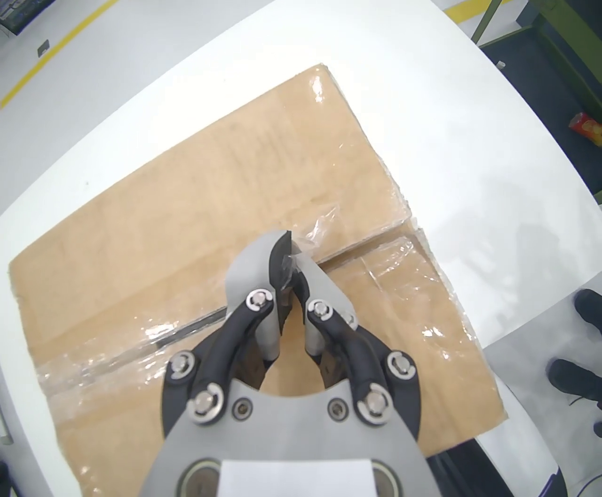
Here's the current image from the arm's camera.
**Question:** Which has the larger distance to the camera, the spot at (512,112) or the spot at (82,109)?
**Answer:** spot at (82,109)

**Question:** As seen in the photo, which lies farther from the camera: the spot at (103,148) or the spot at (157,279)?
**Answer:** spot at (103,148)

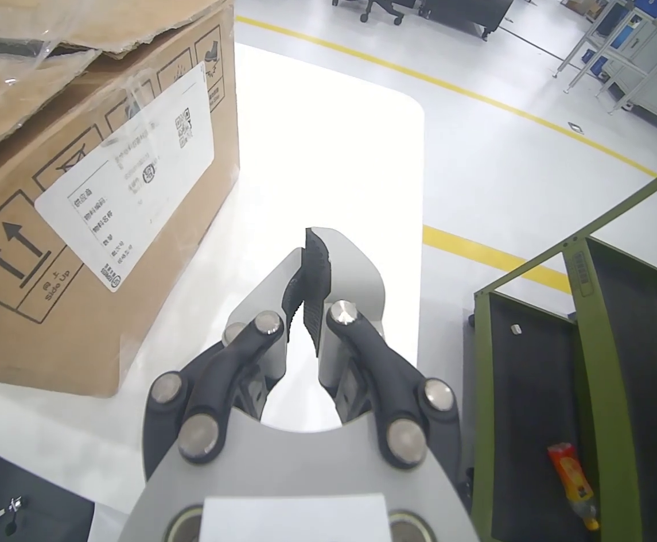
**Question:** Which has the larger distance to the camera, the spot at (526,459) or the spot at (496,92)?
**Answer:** spot at (496,92)

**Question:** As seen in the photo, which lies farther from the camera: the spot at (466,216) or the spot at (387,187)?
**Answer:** spot at (466,216)

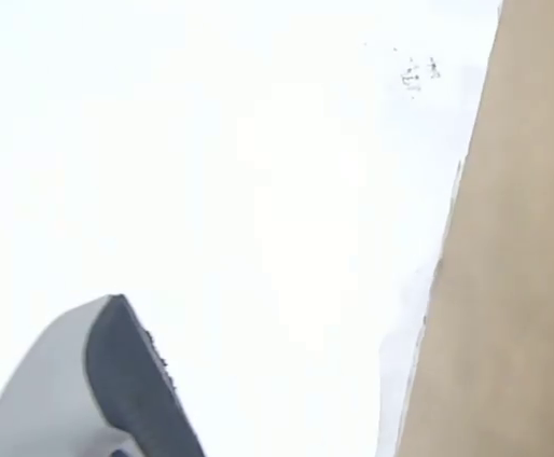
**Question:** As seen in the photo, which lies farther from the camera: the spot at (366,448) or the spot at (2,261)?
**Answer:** spot at (2,261)

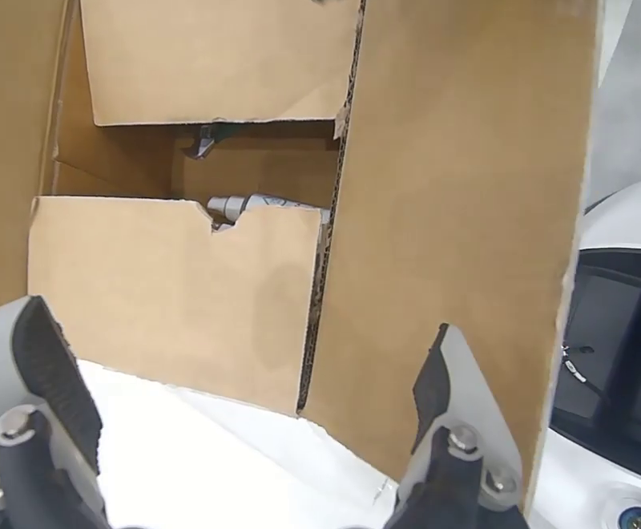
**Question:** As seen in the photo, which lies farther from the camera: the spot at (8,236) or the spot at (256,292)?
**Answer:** spot at (8,236)

